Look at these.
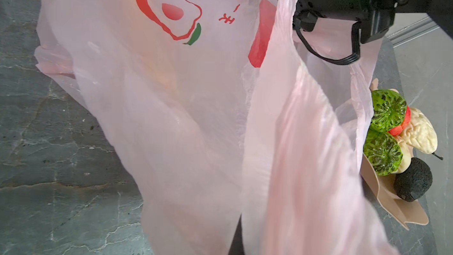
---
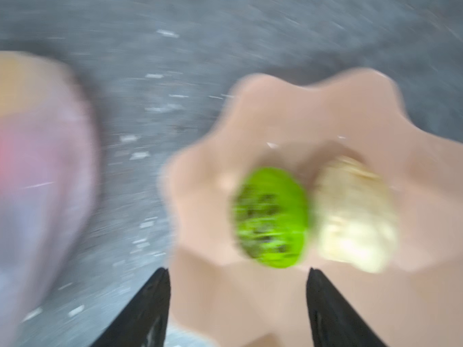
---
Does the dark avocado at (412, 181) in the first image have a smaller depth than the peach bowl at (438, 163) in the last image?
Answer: no
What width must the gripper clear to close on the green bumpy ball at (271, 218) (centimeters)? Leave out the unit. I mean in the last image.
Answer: 6.0
